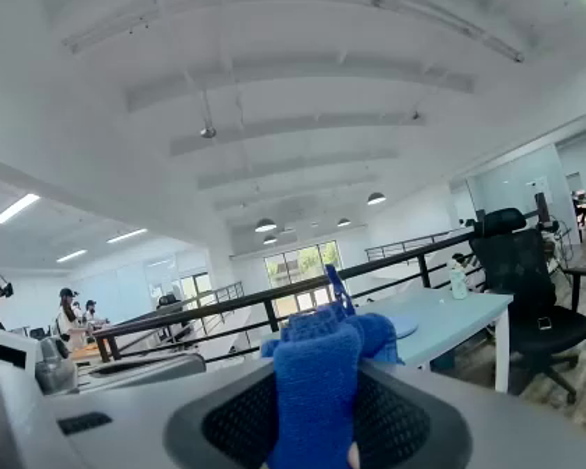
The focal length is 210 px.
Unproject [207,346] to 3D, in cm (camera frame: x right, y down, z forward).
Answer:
(-158.0, 197.9, 334.7)

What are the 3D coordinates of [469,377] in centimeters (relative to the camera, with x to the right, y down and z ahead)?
(133.9, 109.8, 105.5)

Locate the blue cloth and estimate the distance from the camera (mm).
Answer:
(316, 408), 77 mm

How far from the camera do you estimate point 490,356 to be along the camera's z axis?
1132mm

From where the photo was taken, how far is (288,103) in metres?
3.356

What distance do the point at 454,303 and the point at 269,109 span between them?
12.513 ft

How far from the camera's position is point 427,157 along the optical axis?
4.608 metres

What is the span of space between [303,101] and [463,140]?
11.105 feet

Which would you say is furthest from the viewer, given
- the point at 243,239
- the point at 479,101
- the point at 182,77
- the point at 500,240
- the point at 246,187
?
the point at 243,239

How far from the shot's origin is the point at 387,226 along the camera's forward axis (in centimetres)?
675.7

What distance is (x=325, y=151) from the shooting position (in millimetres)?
5088

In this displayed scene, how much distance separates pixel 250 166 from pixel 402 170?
435.4 cm

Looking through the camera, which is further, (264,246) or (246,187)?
(264,246)

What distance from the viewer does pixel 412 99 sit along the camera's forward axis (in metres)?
3.456

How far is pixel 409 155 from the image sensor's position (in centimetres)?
529.8

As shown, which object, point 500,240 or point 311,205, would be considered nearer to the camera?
point 500,240

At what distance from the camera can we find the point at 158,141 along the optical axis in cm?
324.8

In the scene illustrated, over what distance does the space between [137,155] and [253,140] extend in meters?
2.159
